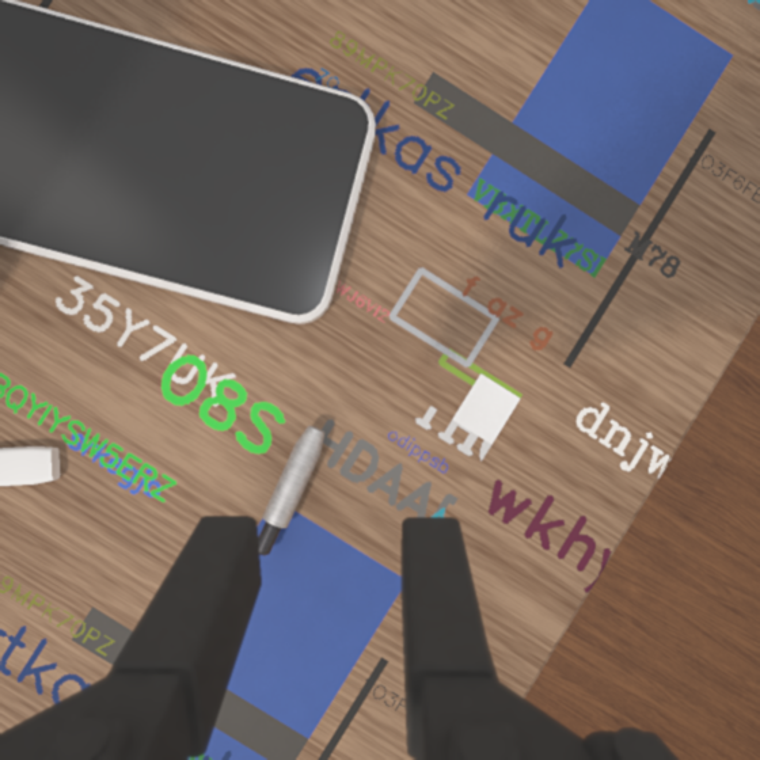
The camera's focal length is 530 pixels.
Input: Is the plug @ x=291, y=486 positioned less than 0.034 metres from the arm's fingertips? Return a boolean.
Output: false
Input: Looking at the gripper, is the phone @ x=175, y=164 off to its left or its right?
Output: left
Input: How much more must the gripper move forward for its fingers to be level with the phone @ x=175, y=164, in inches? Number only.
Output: 3.9
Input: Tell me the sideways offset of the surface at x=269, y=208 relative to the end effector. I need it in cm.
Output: left: 2.7
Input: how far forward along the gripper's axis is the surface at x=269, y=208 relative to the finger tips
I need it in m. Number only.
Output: 0.095
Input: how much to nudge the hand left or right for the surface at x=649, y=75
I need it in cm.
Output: right: 9.9
